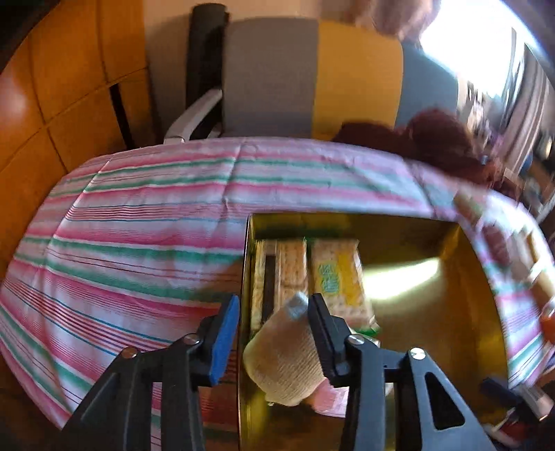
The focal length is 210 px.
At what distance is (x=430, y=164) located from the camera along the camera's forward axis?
37.8cm

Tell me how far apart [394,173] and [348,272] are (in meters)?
0.255

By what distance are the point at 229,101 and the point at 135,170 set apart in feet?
1.946

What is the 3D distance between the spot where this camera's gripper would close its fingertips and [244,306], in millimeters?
28

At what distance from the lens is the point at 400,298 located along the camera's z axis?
0.619ft

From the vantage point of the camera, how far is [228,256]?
222 millimetres

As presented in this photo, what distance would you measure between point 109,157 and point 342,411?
0.596 m

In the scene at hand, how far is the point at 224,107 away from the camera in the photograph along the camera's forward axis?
2.397 ft

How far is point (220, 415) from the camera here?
0.427ft

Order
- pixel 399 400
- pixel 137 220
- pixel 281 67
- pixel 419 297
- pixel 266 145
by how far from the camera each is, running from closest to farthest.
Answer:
pixel 399 400 < pixel 419 297 < pixel 137 220 < pixel 266 145 < pixel 281 67

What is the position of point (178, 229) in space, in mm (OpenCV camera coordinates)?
(-114, -15, 241)

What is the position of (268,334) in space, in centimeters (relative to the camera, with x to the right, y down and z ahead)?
(-0.3, 5.6, 11.9)

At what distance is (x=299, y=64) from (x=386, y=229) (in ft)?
2.520

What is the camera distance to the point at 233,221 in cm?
25.0

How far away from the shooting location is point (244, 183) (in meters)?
0.290

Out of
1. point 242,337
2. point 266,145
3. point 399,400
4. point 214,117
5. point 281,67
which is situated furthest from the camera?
point 214,117

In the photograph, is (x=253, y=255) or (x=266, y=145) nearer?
(x=253, y=255)

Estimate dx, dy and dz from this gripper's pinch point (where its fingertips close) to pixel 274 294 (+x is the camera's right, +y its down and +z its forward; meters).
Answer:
(0.002, 0.009, 0.045)

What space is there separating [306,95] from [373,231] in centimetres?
73.2

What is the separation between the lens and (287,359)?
11.1 centimetres

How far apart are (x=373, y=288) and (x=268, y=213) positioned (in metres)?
0.130

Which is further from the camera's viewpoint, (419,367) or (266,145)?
(266,145)

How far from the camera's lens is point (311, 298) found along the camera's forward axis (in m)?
0.112

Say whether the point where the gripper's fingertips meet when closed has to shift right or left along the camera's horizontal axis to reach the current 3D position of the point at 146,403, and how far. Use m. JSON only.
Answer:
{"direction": "left", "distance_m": 0.045}

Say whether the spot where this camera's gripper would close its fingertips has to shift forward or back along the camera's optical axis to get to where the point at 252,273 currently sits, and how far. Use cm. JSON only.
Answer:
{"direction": "forward", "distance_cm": 5.9}

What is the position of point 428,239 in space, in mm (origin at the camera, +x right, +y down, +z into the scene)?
(197, -4, 215)

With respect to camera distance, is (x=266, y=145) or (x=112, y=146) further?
(x=112, y=146)
